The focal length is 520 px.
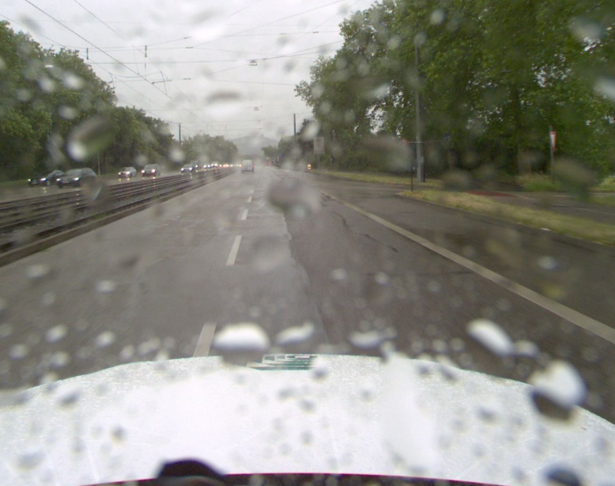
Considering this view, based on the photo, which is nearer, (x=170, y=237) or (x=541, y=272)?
(x=541, y=272)

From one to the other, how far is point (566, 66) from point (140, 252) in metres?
29.3

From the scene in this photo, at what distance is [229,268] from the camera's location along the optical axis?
740 centimetres

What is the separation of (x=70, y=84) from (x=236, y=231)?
59.1m

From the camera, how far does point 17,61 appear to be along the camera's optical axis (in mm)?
46270

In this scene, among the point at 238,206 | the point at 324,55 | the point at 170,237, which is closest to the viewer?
the point at 170,237

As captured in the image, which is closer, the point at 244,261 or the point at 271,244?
the point at 244,261

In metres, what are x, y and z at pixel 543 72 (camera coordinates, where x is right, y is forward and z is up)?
(14.34, 31.80, 10.40)

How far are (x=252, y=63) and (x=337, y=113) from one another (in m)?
25.2

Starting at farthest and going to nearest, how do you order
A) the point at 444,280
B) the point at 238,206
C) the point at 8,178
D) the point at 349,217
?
1. the point at 8,178
2. the point at 238,206
3. the point at 349,217
4. the point at 444,280

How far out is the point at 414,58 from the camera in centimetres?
3656

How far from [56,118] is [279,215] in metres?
51.6

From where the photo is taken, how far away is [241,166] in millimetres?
69129

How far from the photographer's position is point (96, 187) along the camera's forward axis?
31365mm

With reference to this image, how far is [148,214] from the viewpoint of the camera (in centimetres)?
1473

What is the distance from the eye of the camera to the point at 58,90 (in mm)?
53740

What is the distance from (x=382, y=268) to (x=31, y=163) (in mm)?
56633

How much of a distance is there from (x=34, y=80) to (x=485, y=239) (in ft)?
175

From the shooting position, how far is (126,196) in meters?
23.7

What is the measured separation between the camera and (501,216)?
42.1 feet

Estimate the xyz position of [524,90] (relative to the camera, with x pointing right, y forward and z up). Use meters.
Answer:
(12.13, 29.24, 8.57)

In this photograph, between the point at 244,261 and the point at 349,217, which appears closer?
the point at 244,261

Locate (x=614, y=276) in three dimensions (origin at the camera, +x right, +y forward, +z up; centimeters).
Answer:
(381, 698, -36)
